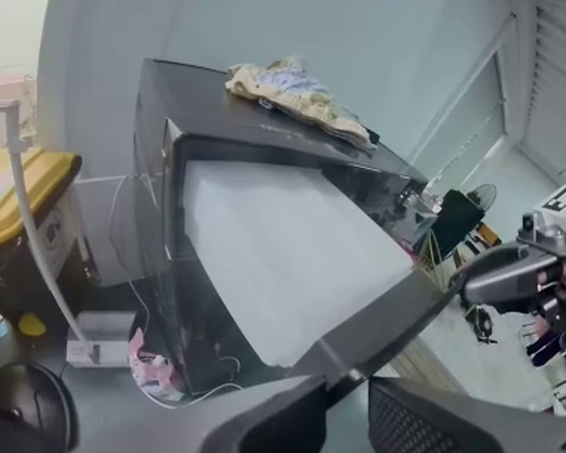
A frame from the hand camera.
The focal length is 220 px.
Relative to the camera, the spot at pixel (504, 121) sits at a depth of 2.701 m.
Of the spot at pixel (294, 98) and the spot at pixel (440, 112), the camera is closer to the spot at pixel (294, 98).
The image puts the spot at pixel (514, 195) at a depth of 3.249 m.
